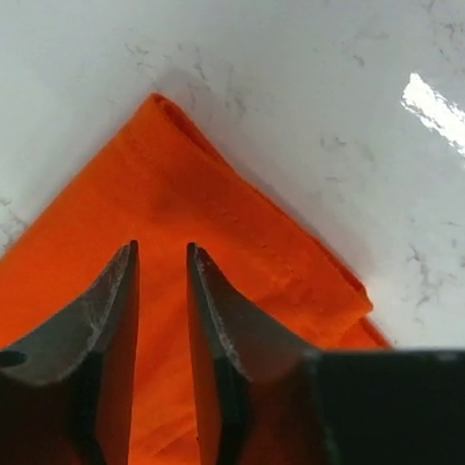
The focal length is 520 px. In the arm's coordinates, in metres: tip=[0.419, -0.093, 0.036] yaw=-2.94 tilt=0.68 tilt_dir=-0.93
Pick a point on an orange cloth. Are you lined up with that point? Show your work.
Orange cloth: pixel (160, 188)
Going straight down, the gripper lands at: (183, 235)
Gap right in the picture: about -0.007 m
Gap up in the picture: about 0.016 m
Picture right, in the arm's axes = (cos(yaw), sin(yaw)) = (cos(-2.94), sin(-2.94)) = (-0.980, -0.200)
Picture up, in the arm's axes = (-sin(yaw), cos(yaw)) = (0.200, -0.980)
Move = gap right * picture right + gap up * picture up = -0.007 * (-0.980, -0.200) + 0.016 * (0.200, -0.980) = (0.010, -0.014) m
Goal = tip + move = (0.419, -0.093) + (0.010, -0.014) = (0.429, -0.107) m
Distance to move = sqrt(0.010^2 + (-0.014)^2) = 0.017 m
Lined up (within 0.02 m)? 0.017 < 0.02, so yes
